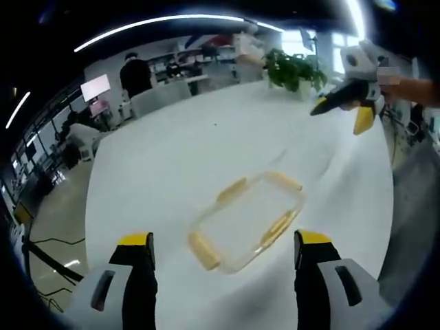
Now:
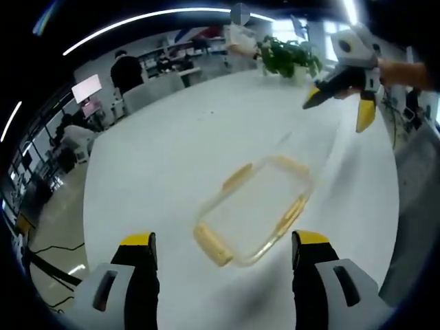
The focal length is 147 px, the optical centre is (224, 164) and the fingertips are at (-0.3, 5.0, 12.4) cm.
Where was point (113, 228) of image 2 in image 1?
[114, 228]
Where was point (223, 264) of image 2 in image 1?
[210, 268]
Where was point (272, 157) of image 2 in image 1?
[267, 174]
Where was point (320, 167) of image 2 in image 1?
[313, 183]
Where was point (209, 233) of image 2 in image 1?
[201, 240]
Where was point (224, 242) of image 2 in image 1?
[215, 248]
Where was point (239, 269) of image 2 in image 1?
[226, 274]
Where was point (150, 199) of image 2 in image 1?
[150, 202]
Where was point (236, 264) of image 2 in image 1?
[223, 269]
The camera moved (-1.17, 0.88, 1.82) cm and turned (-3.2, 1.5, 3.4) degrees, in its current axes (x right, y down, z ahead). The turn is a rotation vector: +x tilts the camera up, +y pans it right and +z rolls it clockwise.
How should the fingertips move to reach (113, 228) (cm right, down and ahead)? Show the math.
Same point in image 1: (114, 228)
Lens distortion: too large to triangulate
Depth ≈ 19.9 cm
Right of the camera ≈ -21.1 cm
Down from the camera ≈ 12.1 cm
Offset = (right, down, depth) − fingertips = (-21.1, 12.1, 19.9) − (-0.3, 5.0, 12.4) = (-20.8, 7.1, 7.5) cm
If I closed now, would that point be between the fingertips? no
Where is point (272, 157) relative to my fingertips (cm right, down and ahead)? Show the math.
Same point in image 1: (267, 174)
Lens distortion: small
With the camera's turn undone = (267, 174) rotated by (3.2, -1.5, -3.4) degrees = (263, 163)
Parallax in x = 263 − 272 = -9 px, too small to triangulate
Depth ≈ 27.1 cm
Right of the camera ≈ 9.3 cm
Down from the camera ≈ -1.4 cm
Offset = (right, down, depth) − fingertips = (9.3, -1.4, 27.1) − (-0.3, 5.0, 12.4) = (9.6, -6.4, 14.7) cm
If I closed now, would that point be between the fingertips? no
